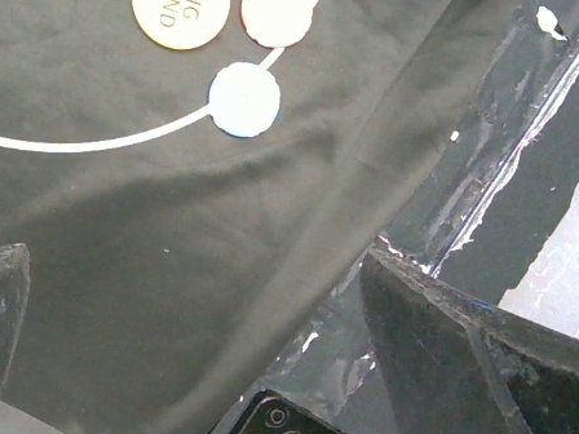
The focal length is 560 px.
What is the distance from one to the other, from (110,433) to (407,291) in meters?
0.246

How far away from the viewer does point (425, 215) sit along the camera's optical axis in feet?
1.157

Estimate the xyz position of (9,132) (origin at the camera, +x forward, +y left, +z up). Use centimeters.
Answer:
(26.2, 14.0, 4.2)

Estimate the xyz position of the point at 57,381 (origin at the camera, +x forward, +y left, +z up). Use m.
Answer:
(0.291, 0.126, -0.090)

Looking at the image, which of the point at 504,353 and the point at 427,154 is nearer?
the point at 504,353

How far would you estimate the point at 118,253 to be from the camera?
0.291 metres

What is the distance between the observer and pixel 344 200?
1.088 feet

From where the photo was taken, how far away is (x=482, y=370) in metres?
0.092

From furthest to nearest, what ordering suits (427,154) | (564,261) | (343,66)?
(564,261), (427,154), (343,66)

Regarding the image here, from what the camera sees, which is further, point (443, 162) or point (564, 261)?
point (564, 261)

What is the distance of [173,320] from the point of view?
308 millimetres

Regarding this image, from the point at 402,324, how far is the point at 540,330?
0.031 meters

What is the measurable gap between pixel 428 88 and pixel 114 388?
0.812ft

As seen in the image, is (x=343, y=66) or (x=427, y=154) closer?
(x=343, y=66)

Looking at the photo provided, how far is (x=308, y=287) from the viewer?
0.334 metres

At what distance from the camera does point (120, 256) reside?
0.292 m

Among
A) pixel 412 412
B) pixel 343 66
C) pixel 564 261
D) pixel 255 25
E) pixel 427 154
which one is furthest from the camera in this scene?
pixel 564 261

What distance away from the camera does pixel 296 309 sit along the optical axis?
1.096ft

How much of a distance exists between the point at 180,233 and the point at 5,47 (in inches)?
5.15

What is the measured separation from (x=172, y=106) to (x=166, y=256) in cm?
8.1

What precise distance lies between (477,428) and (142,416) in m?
0.256

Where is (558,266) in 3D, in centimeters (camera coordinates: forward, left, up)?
(39.2, -17.1, -3.2)

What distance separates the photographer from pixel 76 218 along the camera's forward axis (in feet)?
0.920
